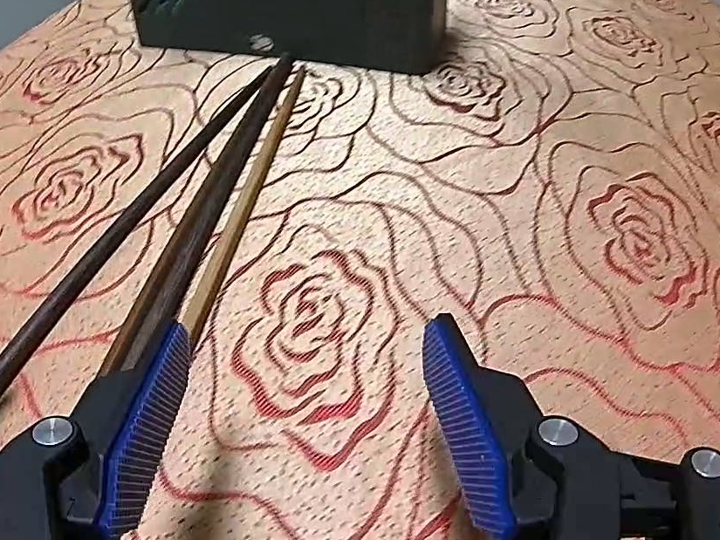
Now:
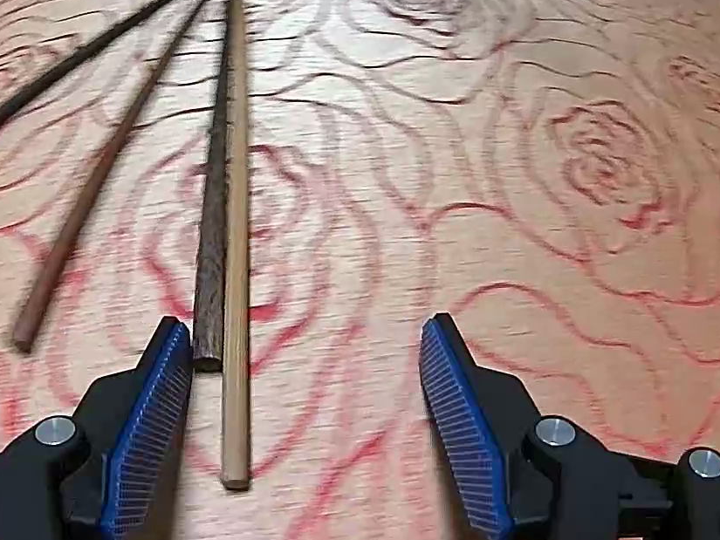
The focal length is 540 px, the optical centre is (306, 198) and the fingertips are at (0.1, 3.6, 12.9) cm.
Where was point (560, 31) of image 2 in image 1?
[596, 103]
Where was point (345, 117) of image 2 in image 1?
[402, 217]
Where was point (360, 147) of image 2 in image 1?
[418, 247]
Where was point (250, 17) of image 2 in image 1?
[305, 114]
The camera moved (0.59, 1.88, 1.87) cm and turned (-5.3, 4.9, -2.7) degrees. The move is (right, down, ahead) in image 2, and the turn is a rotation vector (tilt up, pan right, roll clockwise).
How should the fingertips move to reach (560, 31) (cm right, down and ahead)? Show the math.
Same point in image 1: (596, 103)
Lens distortion: too large to triangulate
Depth by eye ≈ 25.9 cm
Right of the camera ≈ 13.8 cm
Down from the camera ≈ -9.0 cm
Offset = (right, down, depth) - fingertips = (13.8, -9.0, 25.9) - (0.1, 3.6, 12.9) = (13.7, -12.6, 13.0) cm
Would the fingertips close on that exact spot? no
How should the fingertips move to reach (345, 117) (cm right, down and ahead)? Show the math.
Same point in image 1: (402, 217)
Lens distortion: small
With the camera's turn undone = (402, 217) rotated by (5.3, -4.9, 2.7) degrees = (355, 170)
Parallax in y = 170 - 117 = 53 px
Pixels from centre = 170 - 198 = -28 px
Depth = (focal length × move down - pixels from centre × move ahead) / parallax = (540 × 1.88 - (-28) × 1.87) / 53 = (1015.2 - (-52.36)) / 53 = 1067.56 / 53 = 20.1 cm
Right of the camera = (x - centre x) × depth / focal length = (345 - 306) × 20.1 / 540 = 1.5 cm
Down from the camera = (y - centre y) × depth / focal length = (117 - 198) × 20.1 / 540 = -3.0 cm
Offset = (right, down, depth) - fingertips = (1.5, -3.0, 20.1) - (0.1, 3.6, 12.9) = (1.4, -6.6, 7.2) cm
Would the fingertips close on that exact spot? no
